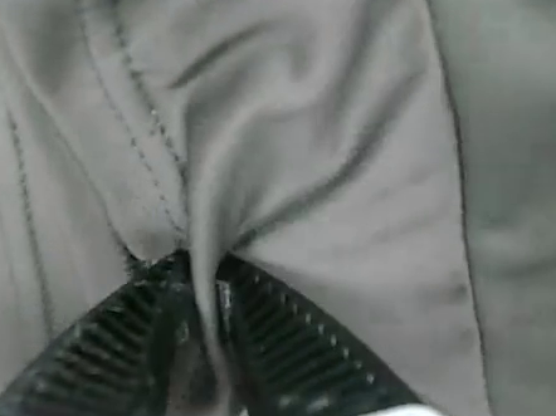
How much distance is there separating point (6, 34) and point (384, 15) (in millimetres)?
66

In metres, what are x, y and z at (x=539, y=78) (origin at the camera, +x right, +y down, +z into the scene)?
(0.048, -0.024, 0.109)

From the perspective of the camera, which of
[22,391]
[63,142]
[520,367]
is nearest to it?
[22,391]

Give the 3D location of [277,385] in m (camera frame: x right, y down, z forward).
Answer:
(0.000, 0.027, 0.090)

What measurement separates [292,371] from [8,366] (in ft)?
0.244

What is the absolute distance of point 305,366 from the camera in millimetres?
94

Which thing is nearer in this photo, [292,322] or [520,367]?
[292,322]

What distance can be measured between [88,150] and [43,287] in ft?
0.113

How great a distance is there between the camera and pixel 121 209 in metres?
0.111

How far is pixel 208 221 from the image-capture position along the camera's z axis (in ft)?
0.368

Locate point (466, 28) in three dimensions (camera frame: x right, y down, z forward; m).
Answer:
(0.034, -0.033, 0.106)

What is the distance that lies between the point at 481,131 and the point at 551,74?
16 millimetres

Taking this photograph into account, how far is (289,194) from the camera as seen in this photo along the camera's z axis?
0.376 feet

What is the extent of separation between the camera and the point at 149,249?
11.6cm

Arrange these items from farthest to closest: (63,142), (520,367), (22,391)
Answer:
1. (520,367)
2. (63,142)
3. (22,391)

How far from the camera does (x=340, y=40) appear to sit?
102 mm

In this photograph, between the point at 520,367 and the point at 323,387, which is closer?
the point at 323,387

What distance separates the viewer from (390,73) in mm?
108

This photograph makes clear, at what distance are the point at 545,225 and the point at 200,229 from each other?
73 mm

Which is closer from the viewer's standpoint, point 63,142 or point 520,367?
point 63,142

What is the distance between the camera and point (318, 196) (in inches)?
4.60

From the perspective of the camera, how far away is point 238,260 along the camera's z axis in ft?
0.392

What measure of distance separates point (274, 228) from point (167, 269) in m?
0.023
